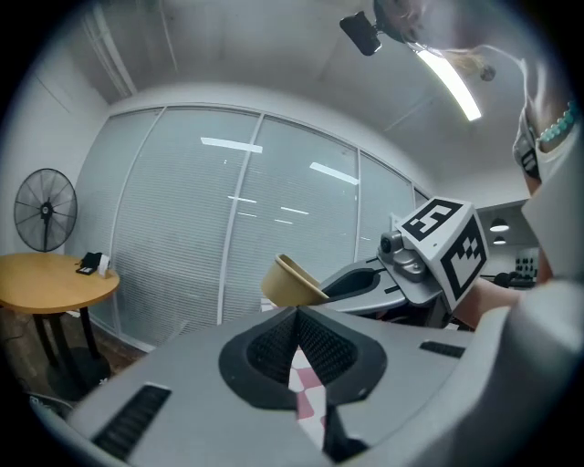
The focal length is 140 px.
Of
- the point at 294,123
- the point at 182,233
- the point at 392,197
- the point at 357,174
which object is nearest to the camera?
the point at 182,233

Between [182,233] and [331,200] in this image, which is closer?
[182,233]

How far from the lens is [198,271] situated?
0.847 metres

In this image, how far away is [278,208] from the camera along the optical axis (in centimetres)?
104.4

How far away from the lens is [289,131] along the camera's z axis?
1.121 metres

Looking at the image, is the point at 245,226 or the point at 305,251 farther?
the point at 305,251

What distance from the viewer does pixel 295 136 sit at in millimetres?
1133

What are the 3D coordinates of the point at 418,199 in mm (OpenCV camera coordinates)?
(1934, -574, 1686)

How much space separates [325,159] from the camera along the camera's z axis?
1.200 metres

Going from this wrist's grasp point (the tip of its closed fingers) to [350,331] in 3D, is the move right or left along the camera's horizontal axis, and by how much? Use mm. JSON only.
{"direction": "right", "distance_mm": 24}

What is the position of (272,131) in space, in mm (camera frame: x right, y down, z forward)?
(-201, -952, 1073)

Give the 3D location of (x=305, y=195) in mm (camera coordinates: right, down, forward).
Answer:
(90, -334, 1112)

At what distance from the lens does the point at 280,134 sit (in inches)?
43.01

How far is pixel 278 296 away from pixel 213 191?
1050 mm

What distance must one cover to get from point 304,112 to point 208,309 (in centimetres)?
202.5

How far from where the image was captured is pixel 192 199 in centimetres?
86.5

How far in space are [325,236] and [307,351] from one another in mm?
1082

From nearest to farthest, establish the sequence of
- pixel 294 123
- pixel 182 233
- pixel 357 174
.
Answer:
1. pixel 182 233
2. pixel 294 123
3. pixel 357 174

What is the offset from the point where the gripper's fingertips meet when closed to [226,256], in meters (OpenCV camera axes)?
(-0.485, 0.094, 0.800)

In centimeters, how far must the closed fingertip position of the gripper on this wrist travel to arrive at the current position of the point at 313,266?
101.0

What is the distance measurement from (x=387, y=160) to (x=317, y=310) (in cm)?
210.5

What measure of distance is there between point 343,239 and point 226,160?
1185mm

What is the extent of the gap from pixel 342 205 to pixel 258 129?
103.2cm

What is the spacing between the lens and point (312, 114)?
120.4 centimetres

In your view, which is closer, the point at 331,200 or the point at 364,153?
the point at 331,200

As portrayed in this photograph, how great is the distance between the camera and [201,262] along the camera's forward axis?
857 millimetres

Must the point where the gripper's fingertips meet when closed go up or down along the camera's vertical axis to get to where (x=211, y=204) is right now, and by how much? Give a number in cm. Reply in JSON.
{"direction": "up", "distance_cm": 28.1}
